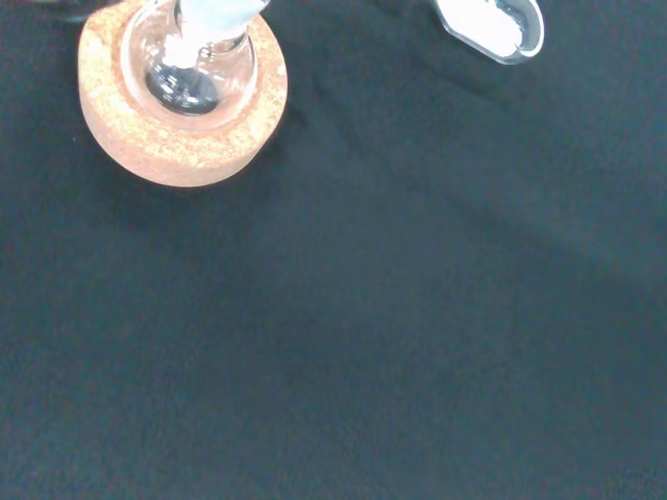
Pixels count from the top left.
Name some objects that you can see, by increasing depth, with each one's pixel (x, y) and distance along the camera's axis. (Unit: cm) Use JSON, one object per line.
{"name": "clear glass flask", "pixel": [190, 65], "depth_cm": 22.5}
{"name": "round cork ring", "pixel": [149, 148], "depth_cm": 23.3}

